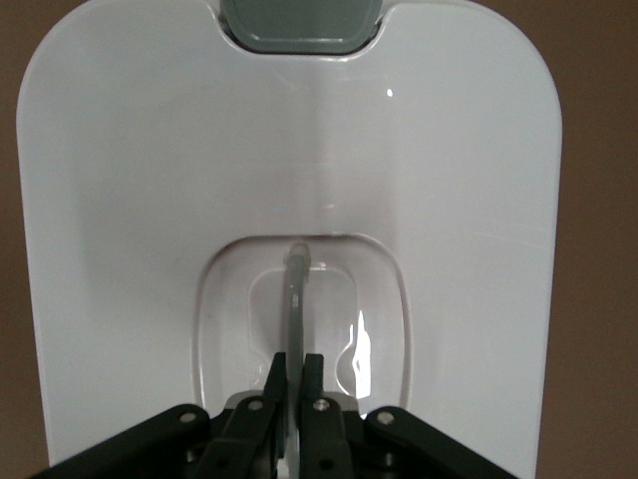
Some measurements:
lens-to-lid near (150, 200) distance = 0.181 m
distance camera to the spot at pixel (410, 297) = 0.197 m
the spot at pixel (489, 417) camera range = 0.207 m
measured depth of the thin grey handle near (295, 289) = 0.183 m
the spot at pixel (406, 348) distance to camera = 0.199 m
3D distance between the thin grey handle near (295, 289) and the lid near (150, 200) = 0.081 m
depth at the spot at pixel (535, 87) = 0.175 m
